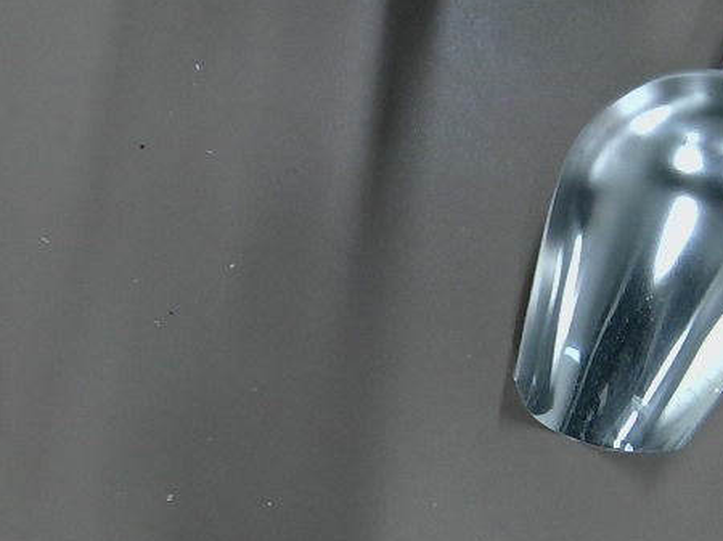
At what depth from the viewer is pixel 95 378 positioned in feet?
1.056

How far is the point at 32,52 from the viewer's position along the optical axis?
344mm

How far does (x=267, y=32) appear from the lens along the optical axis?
1.116ft

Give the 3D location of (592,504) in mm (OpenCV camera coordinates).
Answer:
(96, 97, 307)

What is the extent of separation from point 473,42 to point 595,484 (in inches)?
7.77

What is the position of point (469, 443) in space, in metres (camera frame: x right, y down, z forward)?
(0.046, 0.073, 0.312)

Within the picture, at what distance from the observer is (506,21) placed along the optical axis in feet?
1.104

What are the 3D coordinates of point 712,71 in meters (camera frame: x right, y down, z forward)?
(0.128, -0.072, 0.280)

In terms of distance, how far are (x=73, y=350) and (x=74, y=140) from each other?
9.5 cm

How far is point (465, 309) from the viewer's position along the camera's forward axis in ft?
1.049

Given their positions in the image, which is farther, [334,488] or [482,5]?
[482,5]

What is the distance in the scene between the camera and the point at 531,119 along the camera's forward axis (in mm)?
330

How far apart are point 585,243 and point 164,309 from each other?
0.179 metres

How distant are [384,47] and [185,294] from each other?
0.141 m

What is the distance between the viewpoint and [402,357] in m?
0.318

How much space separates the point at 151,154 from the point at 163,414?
116 millimetres

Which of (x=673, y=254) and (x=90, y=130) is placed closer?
(x=673, y=254)

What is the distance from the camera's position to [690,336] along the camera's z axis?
11.48 inches

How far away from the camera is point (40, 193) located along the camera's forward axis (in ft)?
1.096

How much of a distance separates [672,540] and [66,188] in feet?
0.989
